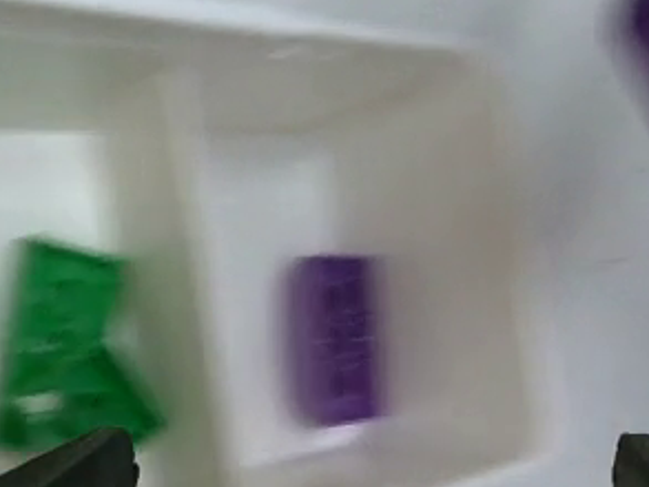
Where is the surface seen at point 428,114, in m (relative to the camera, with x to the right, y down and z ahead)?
(0.038, -0.046, 0.318)

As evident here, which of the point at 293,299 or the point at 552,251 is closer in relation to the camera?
the point at 293,299

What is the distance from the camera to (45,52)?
0.786 feet

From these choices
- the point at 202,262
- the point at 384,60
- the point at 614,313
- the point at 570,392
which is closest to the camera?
the point at 202,262

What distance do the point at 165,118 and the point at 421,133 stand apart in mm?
102

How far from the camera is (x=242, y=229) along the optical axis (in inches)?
13.08

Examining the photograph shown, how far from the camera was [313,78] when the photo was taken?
290 millimetres

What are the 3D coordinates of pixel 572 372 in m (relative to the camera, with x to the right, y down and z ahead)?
(0.128, 0.066, 0.436)

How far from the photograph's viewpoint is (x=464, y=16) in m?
0.428

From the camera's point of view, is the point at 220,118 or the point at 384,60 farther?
the point at 220,118

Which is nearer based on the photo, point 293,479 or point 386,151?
point 293,479

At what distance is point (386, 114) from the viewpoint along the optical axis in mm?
329

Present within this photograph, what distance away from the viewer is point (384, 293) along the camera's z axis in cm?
34.0

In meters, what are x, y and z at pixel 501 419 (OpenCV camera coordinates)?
(0.062, 0.061, 0.295)

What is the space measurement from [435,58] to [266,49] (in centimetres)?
6.1

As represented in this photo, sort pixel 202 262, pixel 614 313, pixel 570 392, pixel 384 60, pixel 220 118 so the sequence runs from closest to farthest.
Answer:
pixel 202 262, pixel 384 60, pixel 220 118, pixel 570 392, pixel 614 313

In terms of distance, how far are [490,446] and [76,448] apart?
19.0 centimetres

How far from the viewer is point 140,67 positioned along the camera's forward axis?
0.261 metres

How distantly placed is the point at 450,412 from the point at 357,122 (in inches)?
4.54

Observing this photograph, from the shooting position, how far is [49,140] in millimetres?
292

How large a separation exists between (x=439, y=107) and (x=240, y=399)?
127 mm

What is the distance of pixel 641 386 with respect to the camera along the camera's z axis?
0.472m

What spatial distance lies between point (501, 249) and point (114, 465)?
0.602ft
